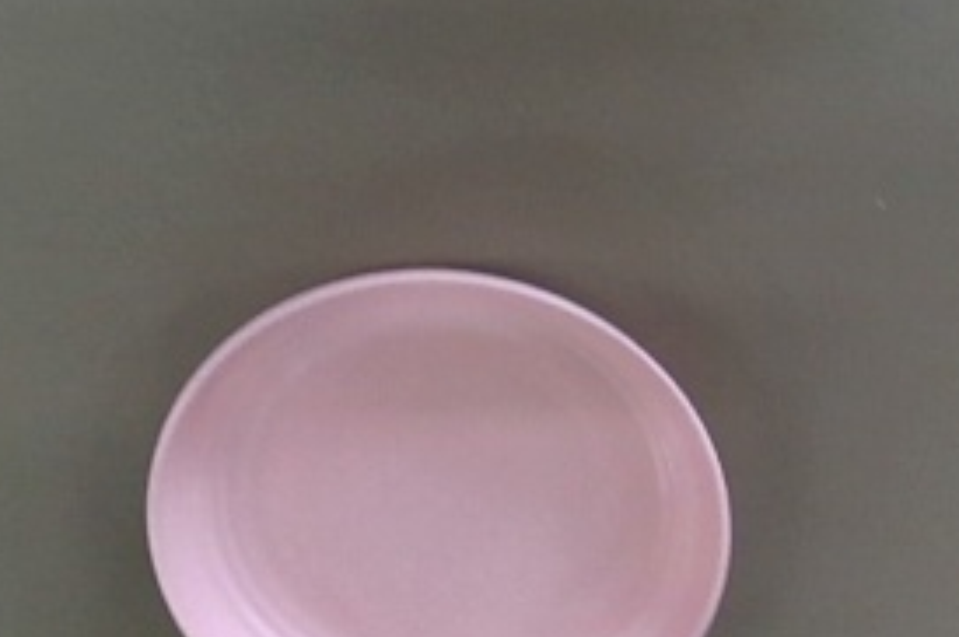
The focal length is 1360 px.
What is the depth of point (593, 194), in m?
0.436
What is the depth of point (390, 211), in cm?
43.8
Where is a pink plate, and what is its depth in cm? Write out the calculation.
Position in the image: (435, 516)
Edge pixels: (148, 519), (726, 519)
Apparent span = 726 - 148 = 578 px
Physical span ≈ 19.7 cm
Distance from the camera = focal length × physical span / apparent span = 1360 × 19.7 / 578 = 46.4 cm
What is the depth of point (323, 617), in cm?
50.3
